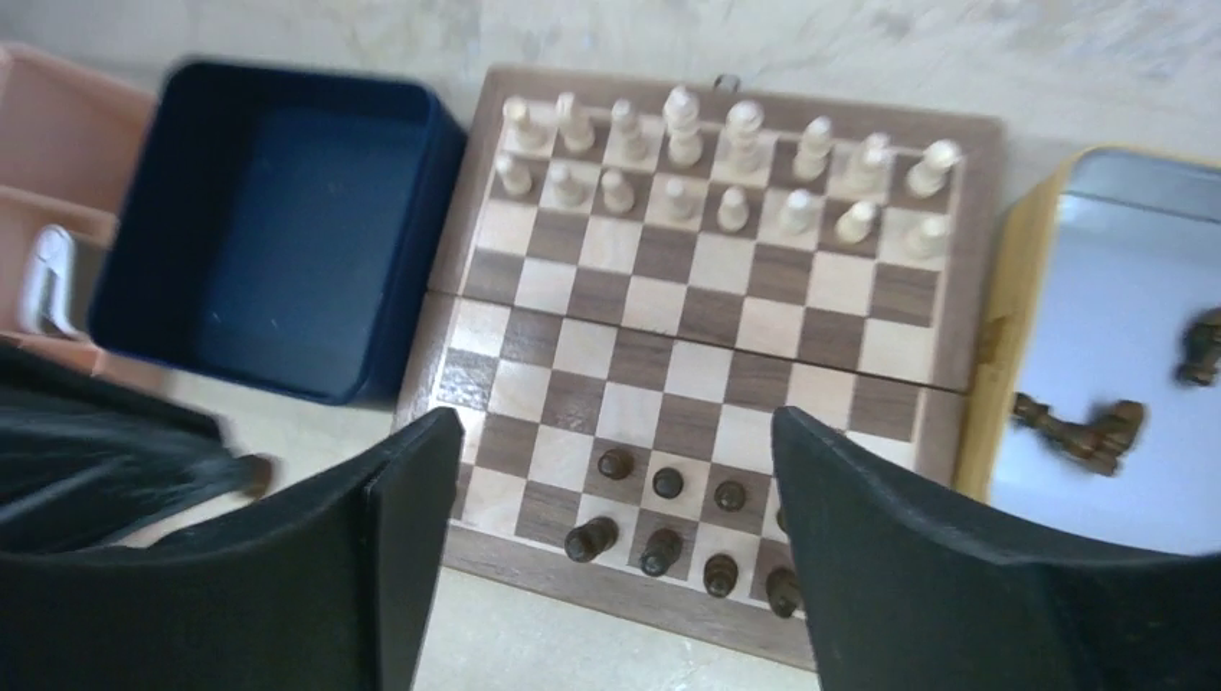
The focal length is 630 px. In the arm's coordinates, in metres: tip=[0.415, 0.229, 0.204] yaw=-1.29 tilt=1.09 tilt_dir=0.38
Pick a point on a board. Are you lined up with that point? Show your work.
Board: at (625, 330)
Spot straight below the gripper: (685, 446)
Offset right in the image ≈ -0.030 m
Offset up in the image ≈ 0.061 m
Image right, in the arm's axes = (cos(yaw), sin(yaw)) = (cos(-1.29), sin(-1.29)) = (0.277, -0.961)
Image up, in the arm's axes = (-sin(yaw), cos(yaw)) = (0.961, 0.277)
Move = offset right * image right + offset up * image up = -0.030 * (0.277, -0.961) + 0.061 * (0.961, 0.277) = (0.050, 0.046) m
Target = tip + move = (0.415, 0.229) + (0.050, 0.046) = (0.465, 0.275) m
Length of the move = sqrt(0.050^2 + 0.046^2) = 0.068 m
Lined up (within 0.02 m)? 0.068 >= 0.02, so no
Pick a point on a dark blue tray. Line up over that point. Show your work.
Dark blue tray: at (265, 281)
Spot straight below the gripper: (685, 446)
Offset right in the image ≈ -0.273 m
Offset up in the image ≈ 0.109 m
Image right, in the arm's axes = (cos(yaw), sin(yaw)) = (cos(-1.29), sin(-1.29)) = (0.277, -0.961)
Image up, in the arm's axes = (-sin(yaw), cos(yaw)) = (0.961, 0.277)
Move = offset right * image right + offset up * image up = -0.273 * (0.277, -0.961) + 0.109 * (0.961, 0.277) = (0.029, 0.293) m
Target = tip + move = (0.415, 0.229) + (0.029, 0.293) = (0.444, 0.522) m
Length of the move = sqrt(0.029^2 + 0.293^2) = 0.294 m
Lined up already (within 0.02 m)? 0.294 >= 0.02, so no
